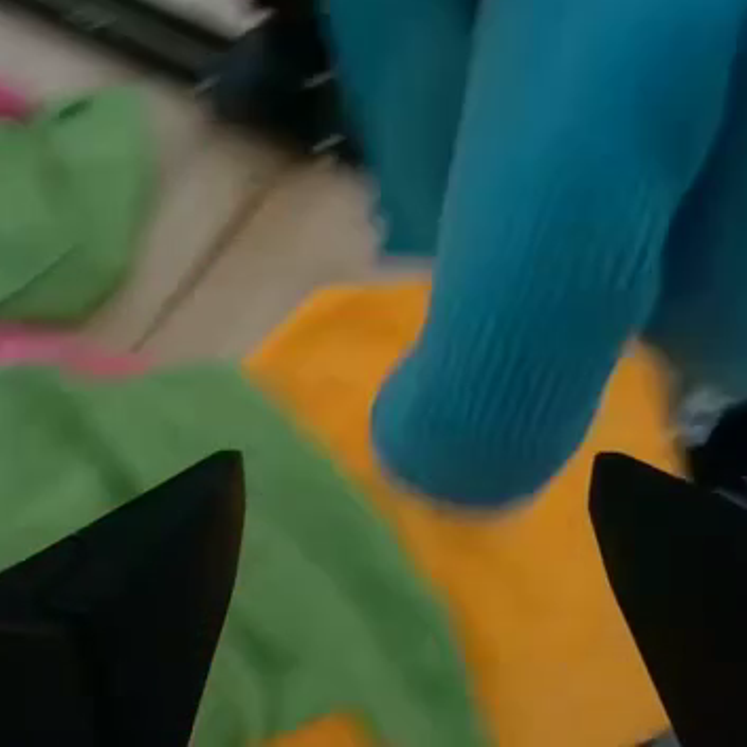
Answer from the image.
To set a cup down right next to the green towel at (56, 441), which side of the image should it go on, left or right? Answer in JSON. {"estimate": "left"}
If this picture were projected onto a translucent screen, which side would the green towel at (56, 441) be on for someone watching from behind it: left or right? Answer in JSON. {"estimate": "right"}
